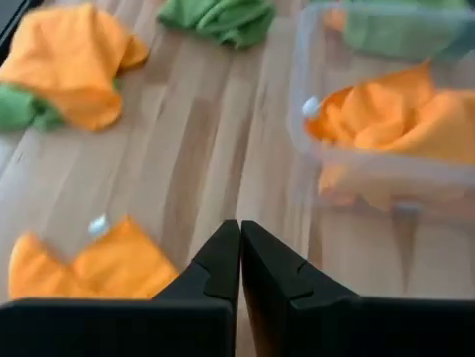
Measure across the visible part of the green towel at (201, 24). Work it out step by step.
Physical size: about 17.2 cm
Endpoints: (164, 24), (270, 24)
Apparent size = 270 - 164 = 106 px
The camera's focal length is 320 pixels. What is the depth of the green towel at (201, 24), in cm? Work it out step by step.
Distance from the camera = focal length * physical size / apparent size = 320 * 17.2 / 106 = 51.9 cm
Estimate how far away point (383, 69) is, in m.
0.478
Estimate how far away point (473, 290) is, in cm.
34.0
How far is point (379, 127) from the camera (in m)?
0.292
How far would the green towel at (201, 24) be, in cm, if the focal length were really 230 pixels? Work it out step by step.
Distance from the camera = focal length * physical size / apparent size = 230 * 17.2 / 106 = 37.3 cm
